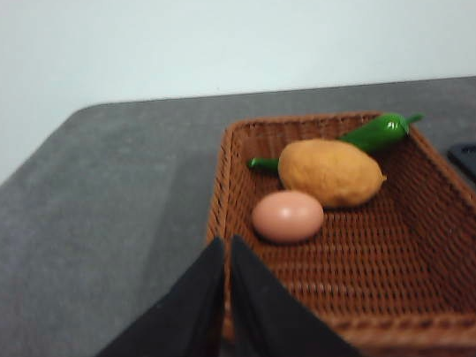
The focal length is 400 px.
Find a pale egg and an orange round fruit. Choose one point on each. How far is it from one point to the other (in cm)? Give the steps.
Pale egg: at (288, 215), depth ≈ 32.1 cm
Orange round fruit: at (330, 171), depth ≈ 34.7 cm
Difference in the image plane ≈ 5.2 cm
Depth difference = 34.7 − 32.1 = 2.6 cm
Straight-line distance = √(difference in the image plane² + depth difference²) = √(5.2² + 2.6²) = 5.8 cm
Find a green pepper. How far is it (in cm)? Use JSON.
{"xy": [375, 132], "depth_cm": 39.6}
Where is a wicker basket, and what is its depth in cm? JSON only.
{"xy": [434, 231], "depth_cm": 31.4}
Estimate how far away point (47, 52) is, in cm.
70.6
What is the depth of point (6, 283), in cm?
33.7
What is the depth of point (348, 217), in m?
0.365
